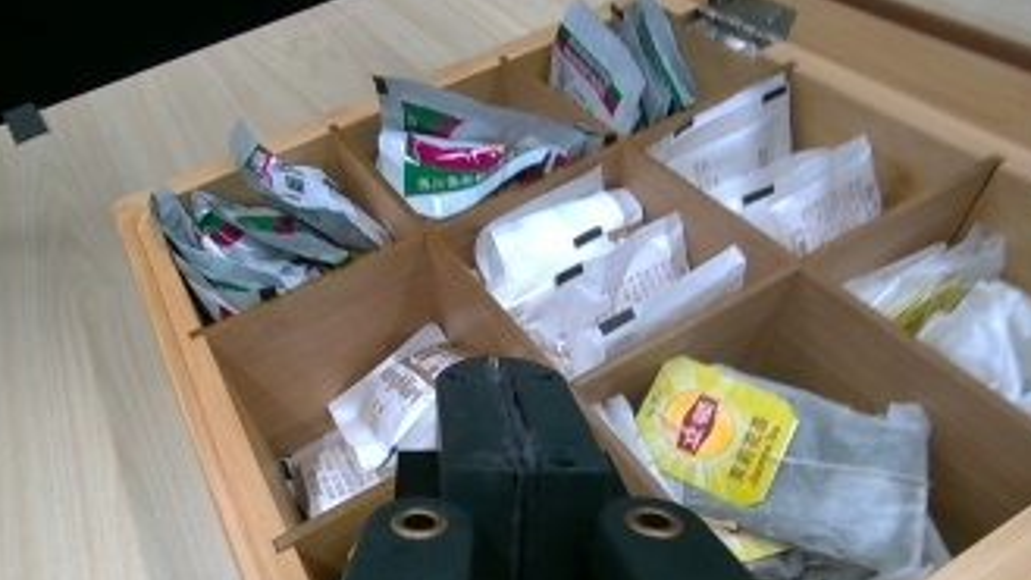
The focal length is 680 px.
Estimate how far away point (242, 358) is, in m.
0.193
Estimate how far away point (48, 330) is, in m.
0.305
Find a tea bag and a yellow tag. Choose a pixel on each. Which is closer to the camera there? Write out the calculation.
Tea bag: pixel (600, 76), depth ≈ 22.9 cm
Yellow tag: pixel (716, 421), depth ≈ 15.6 cm
Comparison: 15.6 < 22.9
Answer: yellow tag
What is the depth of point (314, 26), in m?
0.464
